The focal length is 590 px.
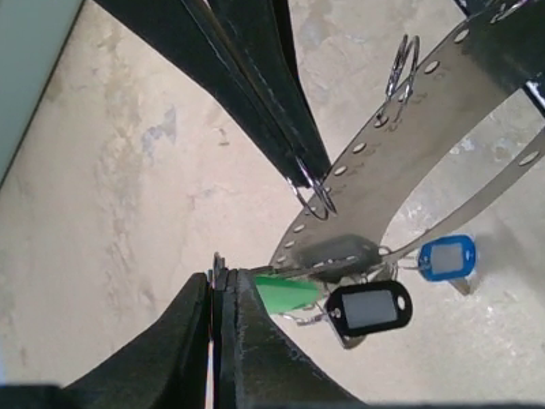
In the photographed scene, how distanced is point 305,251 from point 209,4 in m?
0.077

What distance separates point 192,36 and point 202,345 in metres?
0.065

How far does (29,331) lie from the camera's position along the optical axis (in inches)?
27.53

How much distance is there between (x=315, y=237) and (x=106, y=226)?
17.61 inches

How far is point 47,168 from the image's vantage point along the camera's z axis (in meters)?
0.682

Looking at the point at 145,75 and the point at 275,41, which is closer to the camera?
the point at 275,41

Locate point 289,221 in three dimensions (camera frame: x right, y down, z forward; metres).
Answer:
(0.011, 0.012, 0.410)

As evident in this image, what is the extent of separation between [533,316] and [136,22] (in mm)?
254

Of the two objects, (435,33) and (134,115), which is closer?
(435,33)

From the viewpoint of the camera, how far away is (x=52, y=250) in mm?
664

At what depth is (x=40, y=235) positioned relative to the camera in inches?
27.09

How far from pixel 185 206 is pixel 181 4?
37.8cm

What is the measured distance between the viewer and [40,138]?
0.697 m

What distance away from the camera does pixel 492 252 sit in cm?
31.1

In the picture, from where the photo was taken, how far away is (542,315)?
0.292m

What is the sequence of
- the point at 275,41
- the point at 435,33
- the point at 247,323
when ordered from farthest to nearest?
1. the point at 435,33
2. the point at 275,41
3. the point at 247,323

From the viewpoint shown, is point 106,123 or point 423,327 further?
point 106,123

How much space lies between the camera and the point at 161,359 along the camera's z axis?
0.298ft

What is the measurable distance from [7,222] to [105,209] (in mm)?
253

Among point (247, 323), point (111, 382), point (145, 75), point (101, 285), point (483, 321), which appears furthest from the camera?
point (101, 285)

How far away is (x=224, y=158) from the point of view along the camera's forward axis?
1.512 ft

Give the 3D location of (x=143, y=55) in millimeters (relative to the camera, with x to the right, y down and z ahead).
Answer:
(-122, -141, 545)

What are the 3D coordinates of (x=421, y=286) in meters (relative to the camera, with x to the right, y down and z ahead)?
(0.085, 0.047, 0.338)
